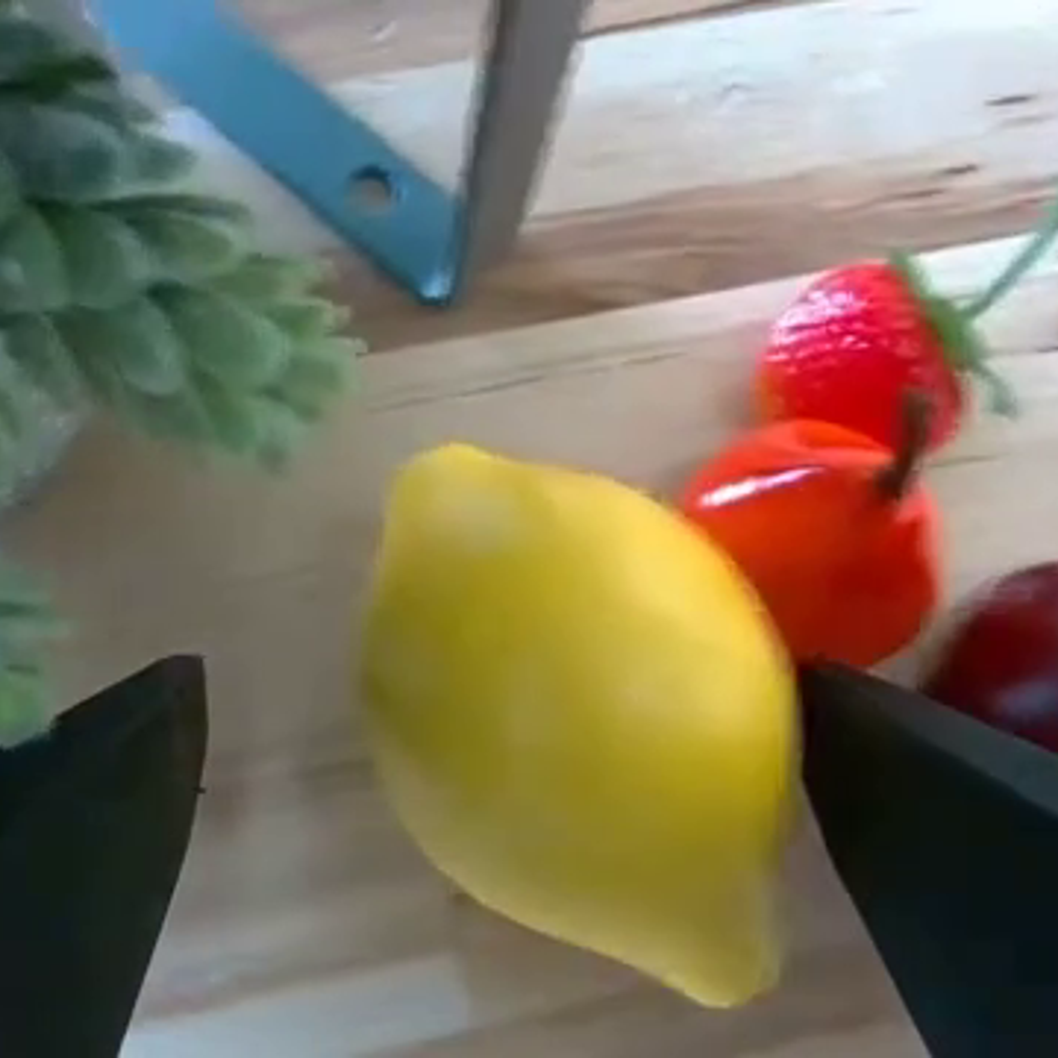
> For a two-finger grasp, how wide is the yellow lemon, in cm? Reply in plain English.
Looks like 4.6 cm.
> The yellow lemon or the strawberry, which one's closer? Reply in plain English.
The yellow lemon is closer to the camera.
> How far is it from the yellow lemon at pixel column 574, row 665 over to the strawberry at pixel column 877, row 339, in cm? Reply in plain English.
It comes to 6.4 cm.
